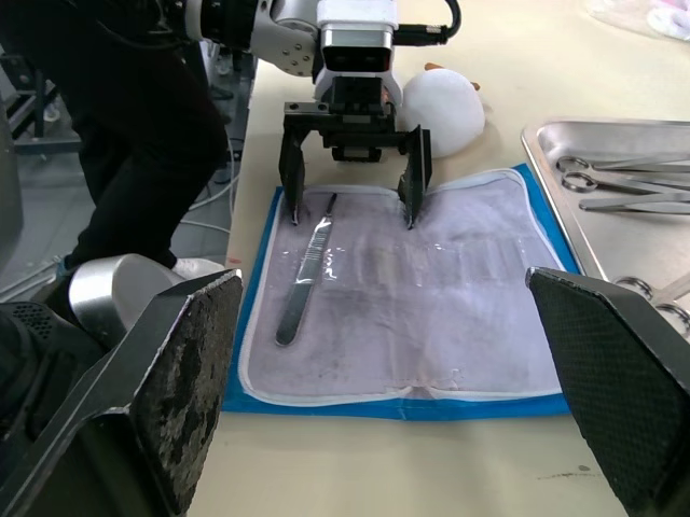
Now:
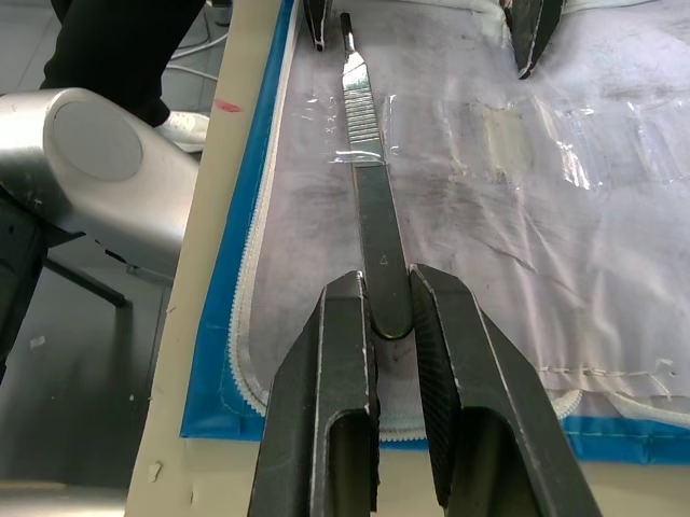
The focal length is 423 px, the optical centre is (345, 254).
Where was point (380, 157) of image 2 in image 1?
[318, 285]
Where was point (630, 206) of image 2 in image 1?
[449, 297]
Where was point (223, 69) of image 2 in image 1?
[235, 244]
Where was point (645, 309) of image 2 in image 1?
[451, 347]
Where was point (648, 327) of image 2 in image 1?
[452, 355]
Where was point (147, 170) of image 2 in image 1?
hidden
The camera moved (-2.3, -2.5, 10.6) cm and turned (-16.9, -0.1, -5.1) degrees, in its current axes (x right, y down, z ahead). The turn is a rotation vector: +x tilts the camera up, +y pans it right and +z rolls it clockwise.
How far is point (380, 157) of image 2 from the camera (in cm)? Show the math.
In image 1: (318, 285)
Lens distortion: small
With the camera's turn undone = (318, 285) rotated by (16.9, 0.1, 5.1) degrees = (321, 156)
Shift in x = 321 - 380 = -59 px
Pixels from centre = 321 - 345 = -24 px
Depth = (focal length × move right - pixels from centre × move ahead) / shift = (423 × (-2.3) - (-24) × 10.6) / (-59) = (-972.9 - (-254.4)) / (-59) = -718.5 / (-59) = 12.2 cm
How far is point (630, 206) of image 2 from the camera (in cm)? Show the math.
In image 1: (449, 297)
Lens distortion: small
With the camera's turn undone = (449, 297) rotated by (16.9, 0.1, 5.1) degrees = (452, 181)
Shift in x = 452 - 630 = -178 px
Pixels from centre = 452 - 345 = 107 px
Depth = (focal length × move right - pixels from centre × move ahead) / shift = (423 × (-2.3) - 107 × 10.6) / (-178) = (-972.9 - 1134.2) / (-178) = -2107.1 / (-178) = 11.8 cm
